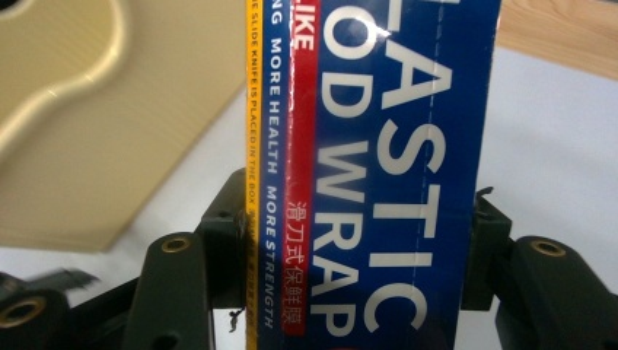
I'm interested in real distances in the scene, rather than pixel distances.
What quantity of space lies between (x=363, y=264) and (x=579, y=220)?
25.1cm

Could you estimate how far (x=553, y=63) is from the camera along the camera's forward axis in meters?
0.28

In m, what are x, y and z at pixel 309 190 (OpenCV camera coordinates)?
(0.000, 0.003, 0.068)

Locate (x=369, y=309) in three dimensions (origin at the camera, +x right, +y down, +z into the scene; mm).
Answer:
(14, 31, 73)

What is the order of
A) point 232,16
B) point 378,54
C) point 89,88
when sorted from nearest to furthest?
point 378,54 < point 89,88 < point 232,16

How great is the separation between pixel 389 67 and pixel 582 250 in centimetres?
25.7

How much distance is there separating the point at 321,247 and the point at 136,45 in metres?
0.25

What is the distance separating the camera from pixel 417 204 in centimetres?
7.0

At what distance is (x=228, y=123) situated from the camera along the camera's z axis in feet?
1.19

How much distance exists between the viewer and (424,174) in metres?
0.07

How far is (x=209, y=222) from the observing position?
0.07 metres

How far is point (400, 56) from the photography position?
64 mm

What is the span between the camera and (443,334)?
75 millimetres

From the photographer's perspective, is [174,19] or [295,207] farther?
[174,19]

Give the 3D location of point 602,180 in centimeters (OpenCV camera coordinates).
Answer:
(22.5, 0.4, 24.0)

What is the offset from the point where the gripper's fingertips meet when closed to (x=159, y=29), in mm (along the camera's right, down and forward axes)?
(-129, -124, 142)

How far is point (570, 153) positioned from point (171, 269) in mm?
306

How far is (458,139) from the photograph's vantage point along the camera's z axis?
0.222 ft

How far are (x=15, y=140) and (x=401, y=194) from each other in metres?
0.27

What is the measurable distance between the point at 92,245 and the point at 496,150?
1.312 ft

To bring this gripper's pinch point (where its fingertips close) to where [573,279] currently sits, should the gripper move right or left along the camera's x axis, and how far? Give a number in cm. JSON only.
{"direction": "right", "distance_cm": 4.1}

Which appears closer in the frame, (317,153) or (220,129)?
(317,153)

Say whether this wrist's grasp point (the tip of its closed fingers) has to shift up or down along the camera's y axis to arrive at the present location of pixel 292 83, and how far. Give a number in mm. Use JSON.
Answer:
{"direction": "up", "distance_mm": 25}

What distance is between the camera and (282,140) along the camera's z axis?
0.218 feet

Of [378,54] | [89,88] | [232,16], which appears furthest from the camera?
[232,16]

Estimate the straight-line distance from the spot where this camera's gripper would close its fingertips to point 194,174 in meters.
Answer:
0.27

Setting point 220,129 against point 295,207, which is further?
point 220,129
